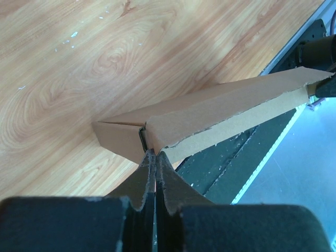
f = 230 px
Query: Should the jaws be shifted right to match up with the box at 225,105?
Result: yes
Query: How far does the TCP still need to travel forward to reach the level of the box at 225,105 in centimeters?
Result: ~3.8 centimetres
